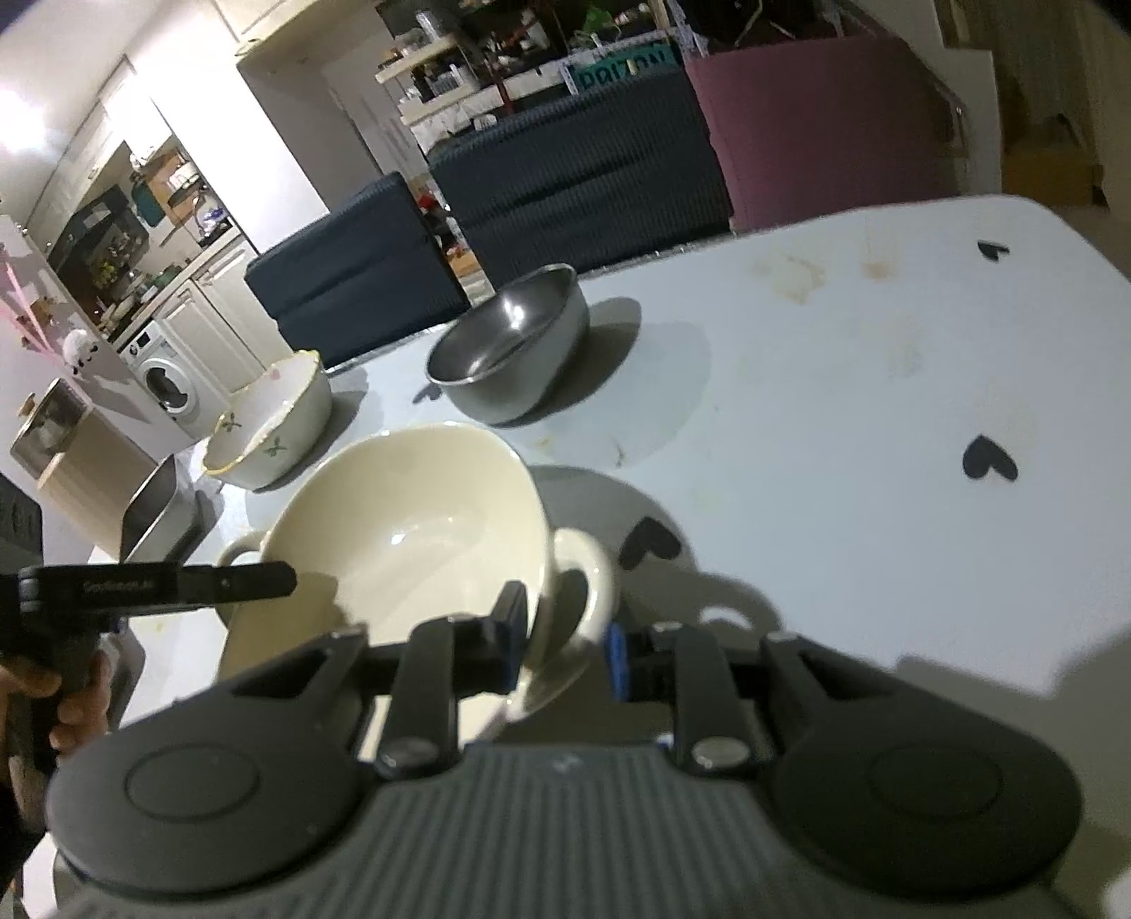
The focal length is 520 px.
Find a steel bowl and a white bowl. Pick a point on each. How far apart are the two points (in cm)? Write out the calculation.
Steel bowl: at (516, 358), depth ≈ 27.3 cm
White bowl: at (276, 442), depth ≈ 36.6 cm
Offset in the image plane ≈ 20.3 cm
Depth offset = 36.6 − 27.3 = 9.3 cm
Straight-line distance = √(offset in the image plane² + depth offset²) = √(20.3² + 9.3²) = 22.3 cm
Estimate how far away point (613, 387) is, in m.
0.295
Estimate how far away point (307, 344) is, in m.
0.867
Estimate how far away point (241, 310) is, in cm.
200.2
